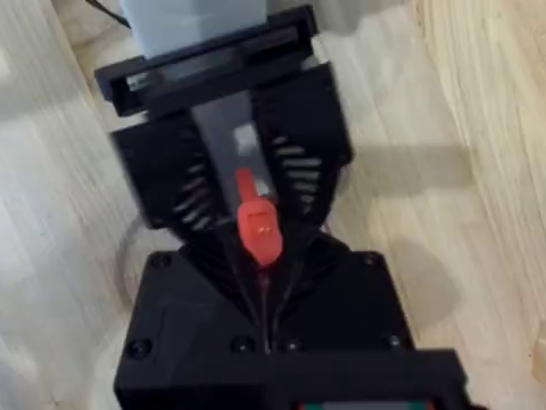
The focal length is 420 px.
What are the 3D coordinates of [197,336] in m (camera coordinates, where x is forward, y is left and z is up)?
(0.133, 0.024, -0.042)

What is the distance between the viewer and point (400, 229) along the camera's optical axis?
0.298 metres

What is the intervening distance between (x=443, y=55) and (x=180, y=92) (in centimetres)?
19.5

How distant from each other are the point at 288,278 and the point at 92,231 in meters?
0.192

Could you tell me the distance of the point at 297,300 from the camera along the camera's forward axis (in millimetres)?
154

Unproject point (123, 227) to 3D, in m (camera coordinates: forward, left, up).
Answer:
(0.300, 0.109, -0.016)

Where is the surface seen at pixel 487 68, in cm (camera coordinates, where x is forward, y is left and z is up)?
(28.6, -14.6, 9.3)

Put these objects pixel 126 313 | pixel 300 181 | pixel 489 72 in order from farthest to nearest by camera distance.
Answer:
pixel 126 313
pixel 489 72
pixel 300 181

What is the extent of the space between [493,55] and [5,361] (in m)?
0.417

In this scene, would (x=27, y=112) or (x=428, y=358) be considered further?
(x=27, y=112)

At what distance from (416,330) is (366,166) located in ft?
0.411

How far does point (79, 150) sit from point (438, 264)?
0.269 metres

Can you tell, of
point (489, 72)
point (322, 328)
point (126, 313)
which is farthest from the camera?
point (126, 313)

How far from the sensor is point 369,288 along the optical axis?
0.511ft

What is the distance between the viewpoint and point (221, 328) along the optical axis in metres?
0.136

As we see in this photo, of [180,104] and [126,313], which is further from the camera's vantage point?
[126,313]

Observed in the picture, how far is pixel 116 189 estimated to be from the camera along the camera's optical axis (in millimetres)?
296

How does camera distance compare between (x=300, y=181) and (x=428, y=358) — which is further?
(x=300, y=181)

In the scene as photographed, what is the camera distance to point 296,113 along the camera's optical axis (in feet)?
0.675

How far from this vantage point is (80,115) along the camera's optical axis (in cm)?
29.1

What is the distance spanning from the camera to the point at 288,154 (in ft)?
0.694

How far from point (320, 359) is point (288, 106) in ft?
0.422

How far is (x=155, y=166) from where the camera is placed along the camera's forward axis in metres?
0.202
